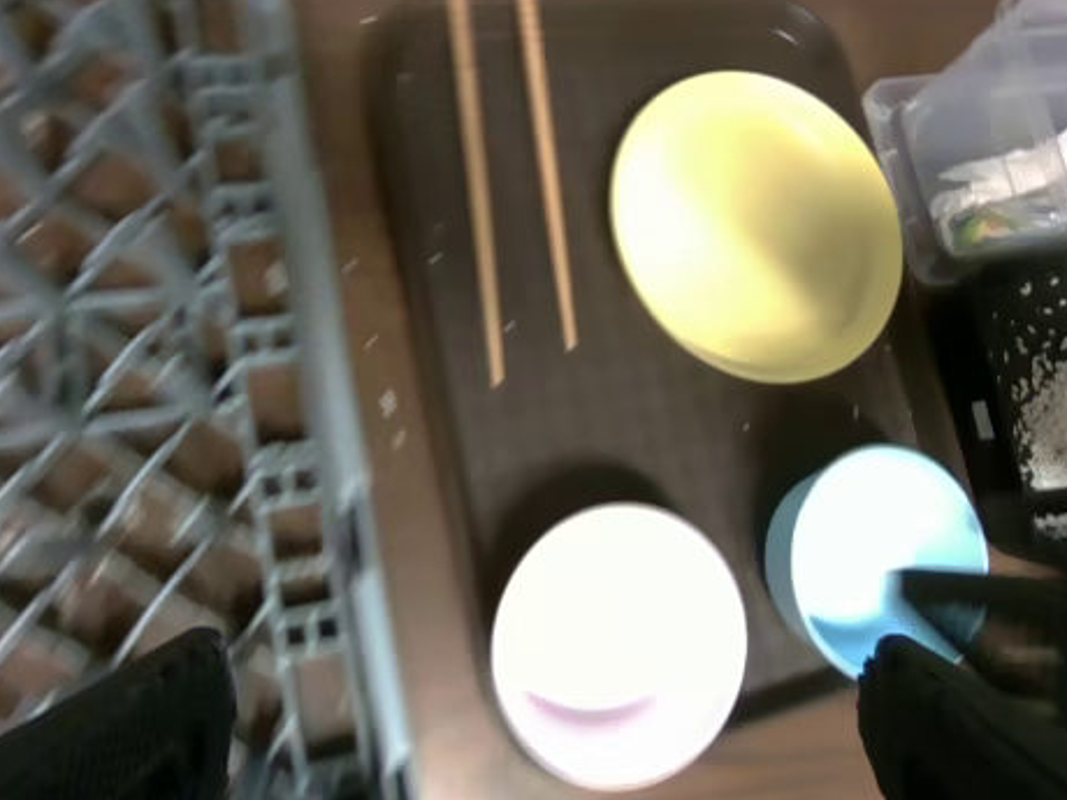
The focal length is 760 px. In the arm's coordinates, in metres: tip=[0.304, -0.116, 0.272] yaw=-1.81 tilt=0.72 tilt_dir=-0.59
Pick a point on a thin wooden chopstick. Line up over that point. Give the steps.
Thin wooden chopstick: pixel (536, 77)
Going straight down, the gripper lands at: (377, 590)
Error right in the image ≈ 0.071 m
Error up in the image ≈ 0.279 m
Image right, in the arm's axes = (cos(yaw), sin(yaw)) = (cos(-1.81), sin(-1.81)) = (-0.237, -0.972)
Image up, in the arm's axes = (-sin(yaw), cos(yaw)) = (0.972, -0.237)
Move = error right × image right + error up × image up = 0.071 × (-0.237, -0.972) + 0.279 × (0.972, -0.237) = (0.254, -0.135) m
Goal = tip + move = (0.304, -0.116) + (0.254, -0.135) = (0.558, -0.251) m
Length of the move = √(0.254² + (-0.135)²) = 0.288 m
Lined up already (within 0.02 m)? 0.288 ≥ 0.02, so no
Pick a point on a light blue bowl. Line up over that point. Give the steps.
Light blue bowl: pixel (877, 518)
Going straight down, the gripper lands at: (377, 590)
Error right in the image ≈ 0.274 m
Error up in the image ≈ 0.040 m
Image right, in the arm's axes = (cos(yaw), sin(yaw)) = (cos(-1.81), sin(-1.81)) = (-0.237, -0.972)
Image up, in the arm's axes = (-sin(yaw), cos(yaw)) = (0.972, -0.237)
Move = error right × image right + error up × image up = 0.274 × (-0.237, -0.972) + 0.040 × (0.972, -0.237) = (-0.026, -0.276) m
Goal = tip + move = (0.304, -0.116) + (-0.026, -0.276) = (0.278, -0.392) m
Length of the move = √((-0.026)² + (-0.276)²) = 0.277 m
Lined up already (within 0.02 m)? 0.277 ≥ 0.02, so no
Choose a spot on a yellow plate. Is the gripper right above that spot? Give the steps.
Yellow plate: pixel (755, 207)
Going straight down, the gripper lands at: (377, 590)
Error right in the image ≈ 0.205 m
Error up in the image ≈ 0.220 m
Image right, in the arm's axes = (cos(yaw), sin(yaw)) = (cos(-1.81), sin(-1.81)) = (-0.237, -0.972)
Image up, in the arm's axes = (-sin(yaw), cos(yaw)) = (0.972, -0.237)
Move = error right × image right + error up × image up = 0.205 × (-0.237, -0.972) + 0.220 × (0.972, -0.237) = (0.165, -0.251) m
Goal = tip + move = (0.304, -0.116) + (0.165, -0.251) = (0.469, -0.367) m
Length of the move = √(0.165² + (-0.251)²) = 0.300 m
Lined up (within 0.02 m)? 0.300 ≥ 0.02, so no
